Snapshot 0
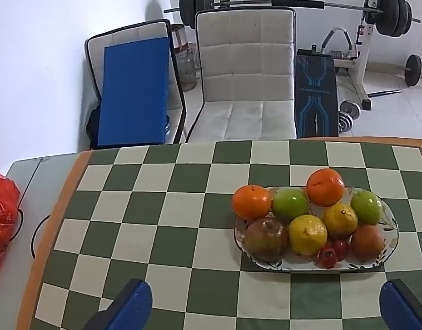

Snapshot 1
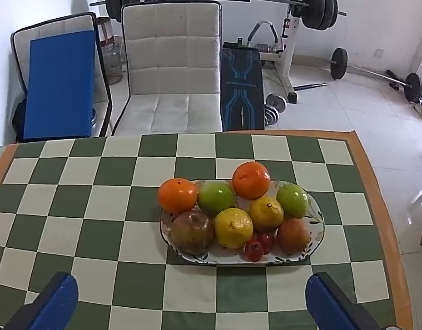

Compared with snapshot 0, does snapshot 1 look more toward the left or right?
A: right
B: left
A
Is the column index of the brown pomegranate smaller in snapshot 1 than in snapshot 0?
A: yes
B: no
A
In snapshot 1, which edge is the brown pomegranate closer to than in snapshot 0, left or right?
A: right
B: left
B
